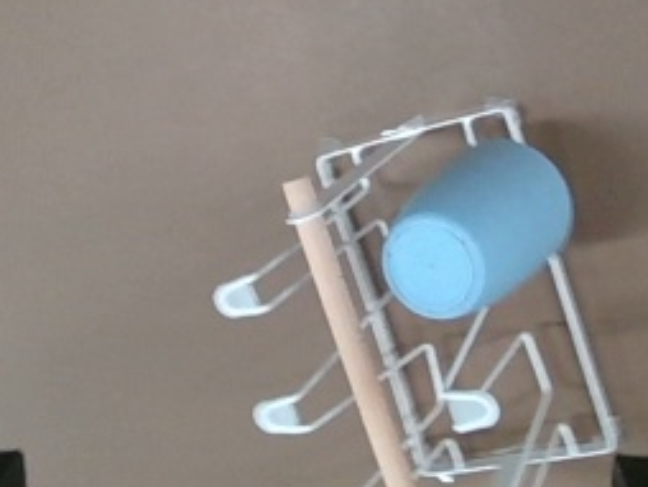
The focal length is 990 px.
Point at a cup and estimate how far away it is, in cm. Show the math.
Location: (475, 235)
Edges: (434, 179), (520, 286)
Size in pixels = √((520 - 434)² + (286 - 179)²) = 137 px
Actual size ≈ 6.8 cm
Depth = focal length · actual size / size in pixels = 990 · 6.8 / 137 = 49.1 cm
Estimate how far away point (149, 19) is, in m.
0.67
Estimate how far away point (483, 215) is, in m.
0.46
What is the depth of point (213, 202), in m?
0.68
